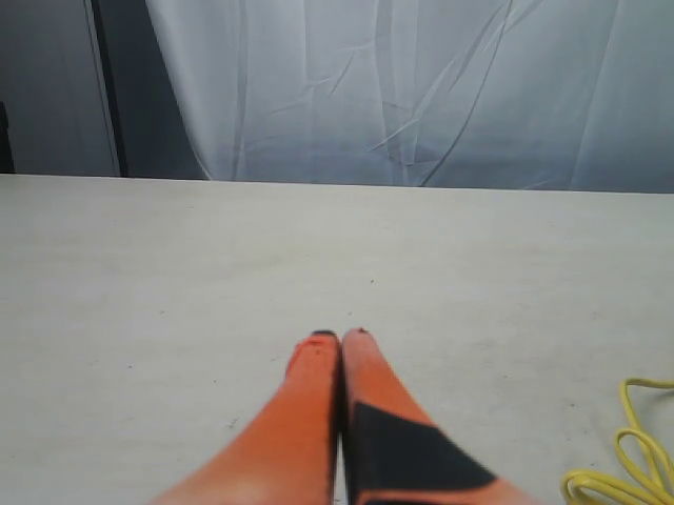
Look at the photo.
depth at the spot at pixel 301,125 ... 77 centimeters.
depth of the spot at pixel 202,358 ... 40 centimeters.
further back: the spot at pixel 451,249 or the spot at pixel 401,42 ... The spot at pixel 401,42.
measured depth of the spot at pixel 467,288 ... 50 centimeters.
